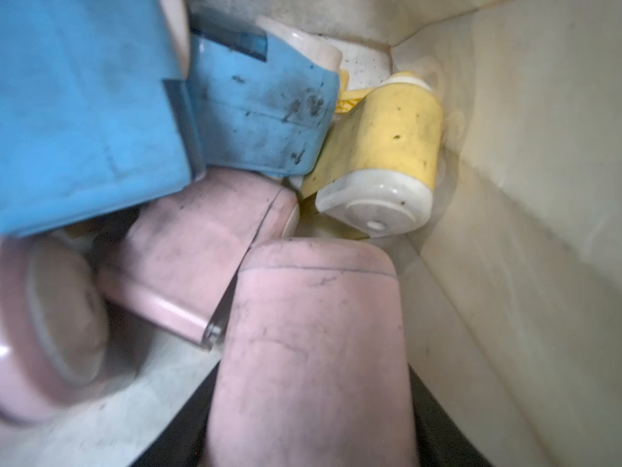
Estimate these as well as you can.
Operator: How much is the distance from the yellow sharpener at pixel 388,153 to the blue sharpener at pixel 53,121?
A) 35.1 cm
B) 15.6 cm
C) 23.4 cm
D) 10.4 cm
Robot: D
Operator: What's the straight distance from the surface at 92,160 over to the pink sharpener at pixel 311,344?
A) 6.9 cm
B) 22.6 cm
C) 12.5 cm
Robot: A
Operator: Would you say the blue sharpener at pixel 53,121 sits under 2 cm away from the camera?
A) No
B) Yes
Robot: A
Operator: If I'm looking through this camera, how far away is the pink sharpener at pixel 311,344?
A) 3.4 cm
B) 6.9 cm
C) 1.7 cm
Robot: B
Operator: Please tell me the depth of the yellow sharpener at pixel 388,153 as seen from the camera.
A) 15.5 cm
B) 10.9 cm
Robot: B
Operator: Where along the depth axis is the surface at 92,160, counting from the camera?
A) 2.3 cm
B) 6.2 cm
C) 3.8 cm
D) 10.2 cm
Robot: B
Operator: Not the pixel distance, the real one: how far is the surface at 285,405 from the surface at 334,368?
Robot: 1.4 cm
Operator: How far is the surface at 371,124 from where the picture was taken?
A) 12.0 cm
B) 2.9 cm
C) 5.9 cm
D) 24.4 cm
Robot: A
